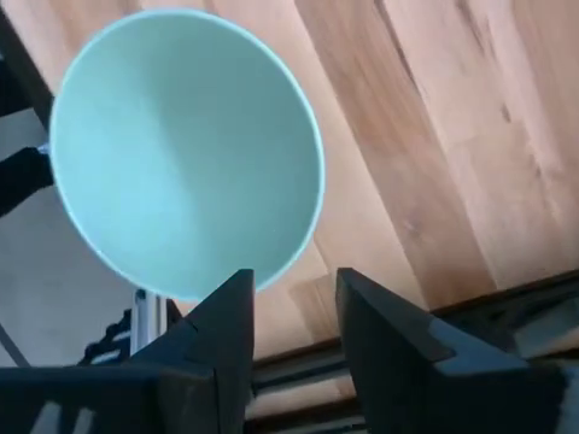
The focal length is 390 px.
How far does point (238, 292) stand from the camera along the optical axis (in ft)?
0.289

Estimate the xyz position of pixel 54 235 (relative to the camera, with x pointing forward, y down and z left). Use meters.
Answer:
(1.273, 0.063, 0.798)

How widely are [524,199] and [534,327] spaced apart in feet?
0.247

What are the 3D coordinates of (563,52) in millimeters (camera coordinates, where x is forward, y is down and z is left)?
(218, -88, -146)

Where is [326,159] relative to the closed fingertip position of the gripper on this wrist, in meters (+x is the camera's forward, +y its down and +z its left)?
(0.150, -0.056, -0.021)

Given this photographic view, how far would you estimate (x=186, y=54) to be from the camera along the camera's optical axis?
0.206 meters

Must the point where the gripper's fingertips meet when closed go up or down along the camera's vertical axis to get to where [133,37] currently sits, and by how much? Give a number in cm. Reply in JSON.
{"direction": "up", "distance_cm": 10.7}

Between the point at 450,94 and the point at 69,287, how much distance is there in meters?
1.447

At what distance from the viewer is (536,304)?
0.805 feet

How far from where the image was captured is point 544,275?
10.15 inches

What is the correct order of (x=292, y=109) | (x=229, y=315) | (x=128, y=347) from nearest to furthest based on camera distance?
1. (x=229, y=315)
2. (x=292, y=109)
3. (x=128, y=347)

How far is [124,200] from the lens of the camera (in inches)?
9.42

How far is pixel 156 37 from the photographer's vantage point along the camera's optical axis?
19.0 cm

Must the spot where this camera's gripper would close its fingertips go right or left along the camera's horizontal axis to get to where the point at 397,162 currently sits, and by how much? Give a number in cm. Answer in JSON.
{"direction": "right", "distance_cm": 6.4}

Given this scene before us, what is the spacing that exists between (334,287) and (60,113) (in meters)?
0.207

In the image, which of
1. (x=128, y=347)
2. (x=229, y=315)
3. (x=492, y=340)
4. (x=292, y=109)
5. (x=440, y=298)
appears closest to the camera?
(x=229, y=315)

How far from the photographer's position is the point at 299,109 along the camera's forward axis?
182 millimetres

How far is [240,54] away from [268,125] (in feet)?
0.168

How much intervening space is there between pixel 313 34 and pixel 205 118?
85mm

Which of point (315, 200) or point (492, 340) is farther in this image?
point (492, 340)

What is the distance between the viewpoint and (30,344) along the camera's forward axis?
57.72 inches

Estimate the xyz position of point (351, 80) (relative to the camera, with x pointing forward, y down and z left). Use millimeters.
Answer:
(241, -83, -37)

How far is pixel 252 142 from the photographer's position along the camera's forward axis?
252mm

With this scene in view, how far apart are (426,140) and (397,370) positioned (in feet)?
0.656

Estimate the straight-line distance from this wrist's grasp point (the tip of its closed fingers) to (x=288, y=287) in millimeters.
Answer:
189

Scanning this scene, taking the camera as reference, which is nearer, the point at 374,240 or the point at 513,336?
the point at 513,336

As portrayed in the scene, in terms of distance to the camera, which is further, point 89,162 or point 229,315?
point 89,162
